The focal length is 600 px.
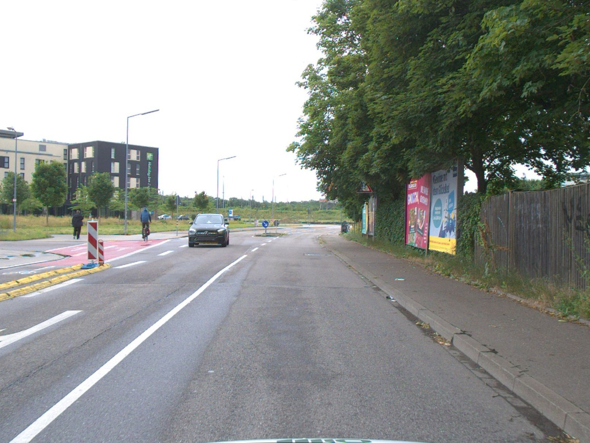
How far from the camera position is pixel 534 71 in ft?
28.2

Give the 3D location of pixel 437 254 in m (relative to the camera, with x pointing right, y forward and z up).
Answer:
(4.37, 18.34, -0.97)

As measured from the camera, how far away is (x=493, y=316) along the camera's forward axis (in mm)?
8796

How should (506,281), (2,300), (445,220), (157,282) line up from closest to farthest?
1. (2,300)
2. (506,281)
3. (157,282)
4. (445,220)

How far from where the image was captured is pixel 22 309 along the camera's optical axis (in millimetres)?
9514

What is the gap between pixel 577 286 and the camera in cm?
978

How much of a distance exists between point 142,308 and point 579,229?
7393 millimetres

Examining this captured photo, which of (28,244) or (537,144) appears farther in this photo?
(28,244)

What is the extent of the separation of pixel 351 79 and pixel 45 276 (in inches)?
415

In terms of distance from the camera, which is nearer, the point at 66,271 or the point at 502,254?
the point at 502,254

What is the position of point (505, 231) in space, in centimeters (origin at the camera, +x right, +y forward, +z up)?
(479, 1357, -22)

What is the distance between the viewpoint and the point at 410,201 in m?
23.5

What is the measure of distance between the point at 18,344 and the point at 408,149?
41.7 feet

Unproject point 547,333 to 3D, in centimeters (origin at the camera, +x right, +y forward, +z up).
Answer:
(315, 747, -133)

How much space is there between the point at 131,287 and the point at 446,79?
7.55 meters

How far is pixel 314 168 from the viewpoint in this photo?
102 ft

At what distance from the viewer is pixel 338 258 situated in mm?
22630

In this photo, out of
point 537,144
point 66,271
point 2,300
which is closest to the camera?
point 2,300

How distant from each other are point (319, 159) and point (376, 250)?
6668 mm

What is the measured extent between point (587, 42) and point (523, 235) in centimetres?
663

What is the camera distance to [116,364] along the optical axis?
19.8 ft

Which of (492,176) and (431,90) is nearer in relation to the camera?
(431,90)

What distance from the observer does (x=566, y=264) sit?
34.5ft
